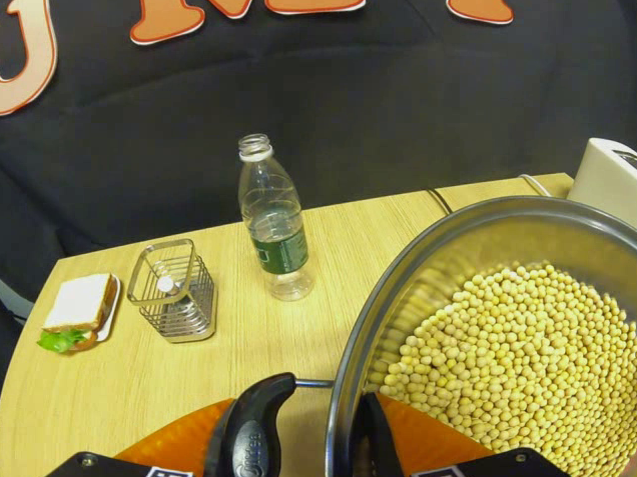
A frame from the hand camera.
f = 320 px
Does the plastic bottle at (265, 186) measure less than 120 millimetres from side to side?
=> yes
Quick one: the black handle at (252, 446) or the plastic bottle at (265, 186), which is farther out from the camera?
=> plastic bottle
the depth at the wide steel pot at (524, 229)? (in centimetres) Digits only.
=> 18.0
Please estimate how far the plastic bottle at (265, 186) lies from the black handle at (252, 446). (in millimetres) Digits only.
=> 230
